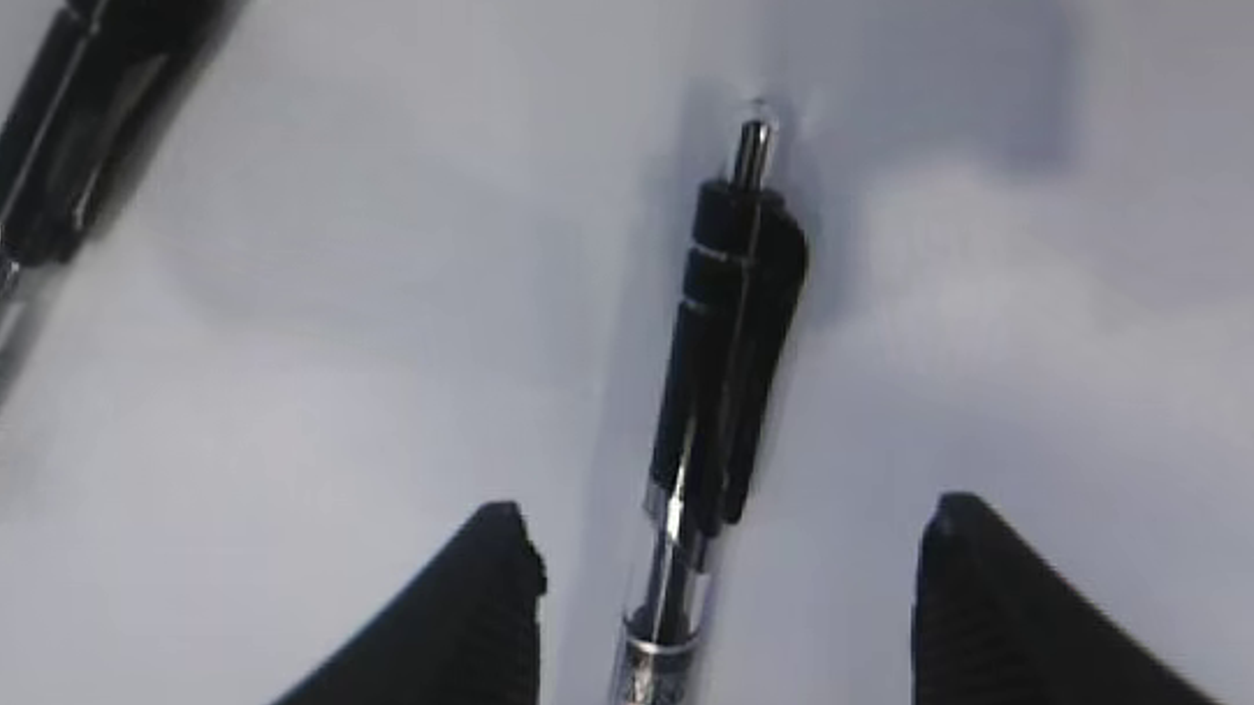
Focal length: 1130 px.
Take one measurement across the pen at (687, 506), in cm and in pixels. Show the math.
True size ≈ 1.4 cm
Opposite edges: (645, 499), (741, 516)
Apparent size = sqrt((741 - 645)^2 + (516 - 499)^2) = 97 px
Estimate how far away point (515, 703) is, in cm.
10.7
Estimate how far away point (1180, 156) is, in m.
0.151
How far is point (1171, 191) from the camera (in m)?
0.152
